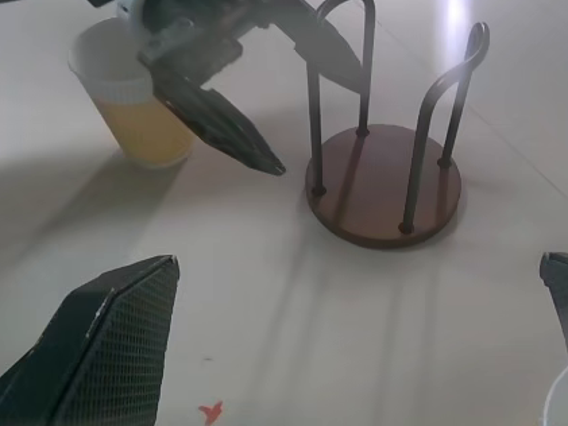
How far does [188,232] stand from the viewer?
1.142 feet

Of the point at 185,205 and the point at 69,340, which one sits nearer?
the point at 69,340

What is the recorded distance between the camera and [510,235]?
0.332 m

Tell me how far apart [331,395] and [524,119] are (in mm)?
259

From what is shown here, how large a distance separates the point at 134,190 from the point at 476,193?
23.4cm

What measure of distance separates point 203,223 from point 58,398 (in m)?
0.292

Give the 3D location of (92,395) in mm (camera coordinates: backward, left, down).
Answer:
(-67, 24, 23)

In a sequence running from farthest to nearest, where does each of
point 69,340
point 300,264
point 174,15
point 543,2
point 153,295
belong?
point 543,2
point 300,264
point 174,15
point 153,295
point 69,340

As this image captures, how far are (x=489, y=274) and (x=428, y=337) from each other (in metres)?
0.059

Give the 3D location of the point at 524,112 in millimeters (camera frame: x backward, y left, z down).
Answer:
(-401, -185, -77)

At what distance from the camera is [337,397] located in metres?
0.276

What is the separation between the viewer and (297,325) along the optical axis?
0.303 m

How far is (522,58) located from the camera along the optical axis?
44.3 cm

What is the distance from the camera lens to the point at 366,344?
0.962 ft

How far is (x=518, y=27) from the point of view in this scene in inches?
18.60

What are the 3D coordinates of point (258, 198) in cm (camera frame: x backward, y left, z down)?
(-36.2, 1.7, -0.9)

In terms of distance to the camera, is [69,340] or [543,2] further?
[543,2]

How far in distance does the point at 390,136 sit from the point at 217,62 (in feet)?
0.518

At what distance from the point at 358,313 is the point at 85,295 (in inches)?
9.56

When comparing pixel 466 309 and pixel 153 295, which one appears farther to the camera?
pixel 466 309

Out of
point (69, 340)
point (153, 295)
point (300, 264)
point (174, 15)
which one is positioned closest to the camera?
point (69, 340)

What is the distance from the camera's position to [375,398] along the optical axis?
0.275 m

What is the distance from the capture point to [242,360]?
0.291m
